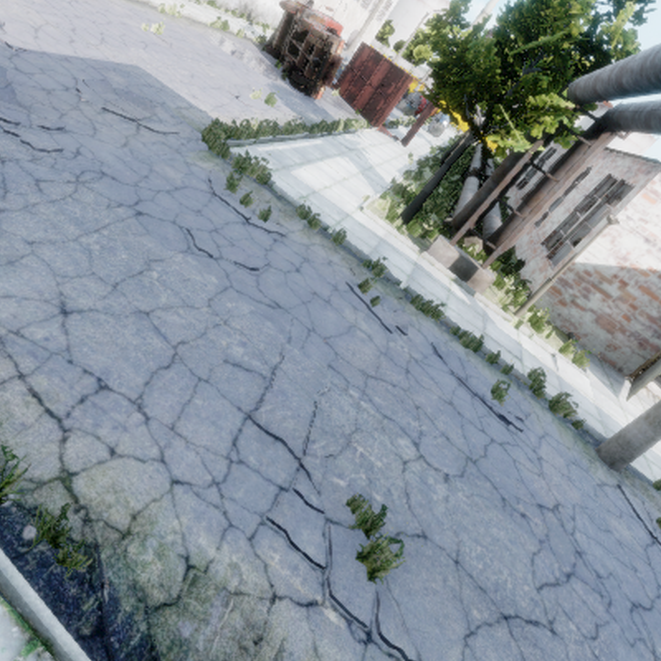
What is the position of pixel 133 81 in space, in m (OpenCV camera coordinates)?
(-4.49, -5.65, 10.98)

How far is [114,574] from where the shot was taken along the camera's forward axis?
3.53 metres

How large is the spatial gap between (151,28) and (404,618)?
17419 mm

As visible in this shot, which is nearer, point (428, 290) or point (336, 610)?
point (336, 610)

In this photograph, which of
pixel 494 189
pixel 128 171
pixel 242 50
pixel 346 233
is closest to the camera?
pixel 128 171

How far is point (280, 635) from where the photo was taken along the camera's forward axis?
13.4 feet

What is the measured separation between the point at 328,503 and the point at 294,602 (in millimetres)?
1114

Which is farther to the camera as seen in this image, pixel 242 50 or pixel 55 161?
pixel 242 50

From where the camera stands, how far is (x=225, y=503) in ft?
15.0

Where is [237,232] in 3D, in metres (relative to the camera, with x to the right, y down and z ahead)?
(-1.57, -1.65, 8.49)

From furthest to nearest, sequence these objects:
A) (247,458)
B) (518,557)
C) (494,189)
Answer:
1. (494,189)
2. (518,557)
3. (247,458)

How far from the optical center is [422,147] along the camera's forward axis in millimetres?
33371

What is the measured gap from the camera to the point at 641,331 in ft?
52.9

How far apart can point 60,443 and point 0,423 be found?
453 millimetres

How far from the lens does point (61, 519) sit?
334 centimetres

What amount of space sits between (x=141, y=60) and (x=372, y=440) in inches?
456

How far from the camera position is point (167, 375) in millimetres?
5191

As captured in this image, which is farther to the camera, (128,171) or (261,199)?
(261,199)

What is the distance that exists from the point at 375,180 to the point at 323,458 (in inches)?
535

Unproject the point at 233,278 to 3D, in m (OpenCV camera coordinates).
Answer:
(-1.39, -0.76, 7.35)

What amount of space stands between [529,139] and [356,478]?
10.6 metres

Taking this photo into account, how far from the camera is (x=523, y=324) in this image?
47.9 feet

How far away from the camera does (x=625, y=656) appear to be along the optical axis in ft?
21.6
